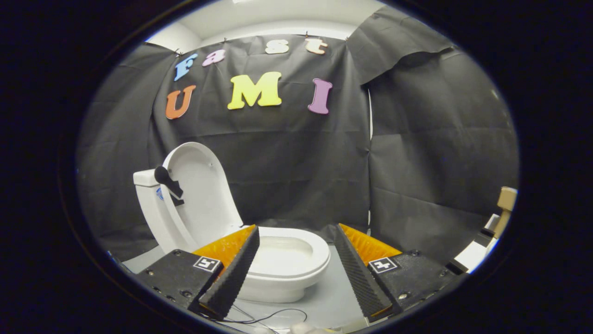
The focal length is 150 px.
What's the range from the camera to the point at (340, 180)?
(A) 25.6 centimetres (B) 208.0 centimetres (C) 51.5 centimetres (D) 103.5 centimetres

(D) 103.5 centimetres

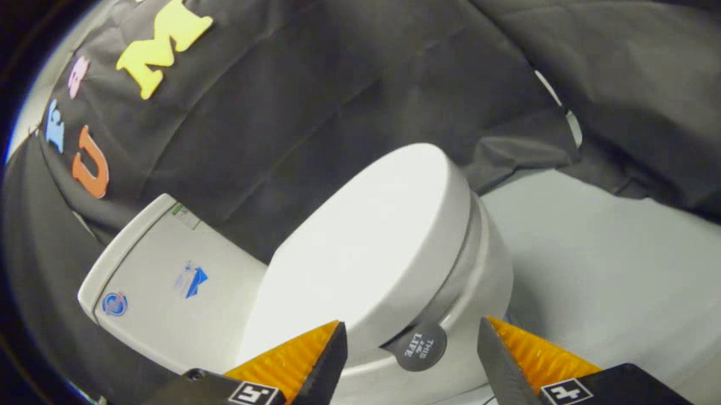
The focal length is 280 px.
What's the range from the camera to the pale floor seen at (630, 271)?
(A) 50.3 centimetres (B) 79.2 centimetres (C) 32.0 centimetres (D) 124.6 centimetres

(C) 32.0 centimetres

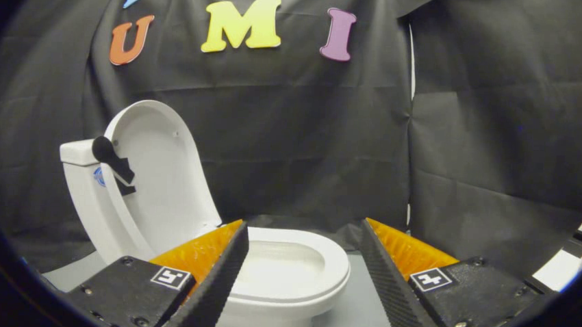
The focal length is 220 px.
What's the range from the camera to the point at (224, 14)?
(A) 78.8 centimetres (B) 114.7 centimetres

(A) 78.8 centimetres

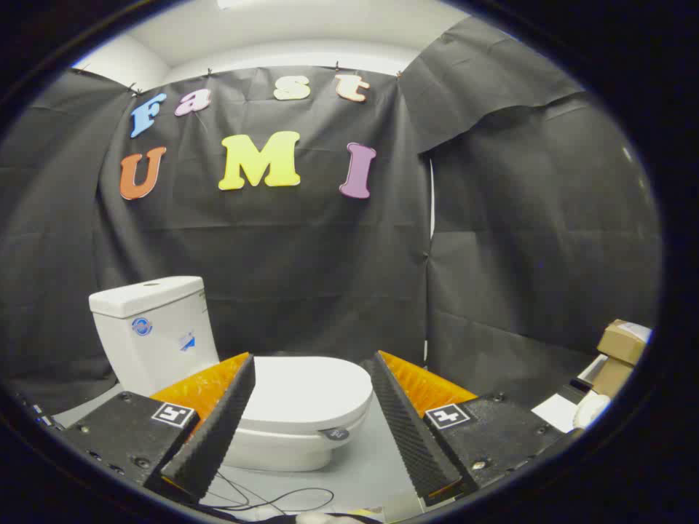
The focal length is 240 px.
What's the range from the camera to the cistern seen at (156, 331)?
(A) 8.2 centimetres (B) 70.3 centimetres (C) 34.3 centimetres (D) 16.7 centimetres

(C) 34.3 centimetres

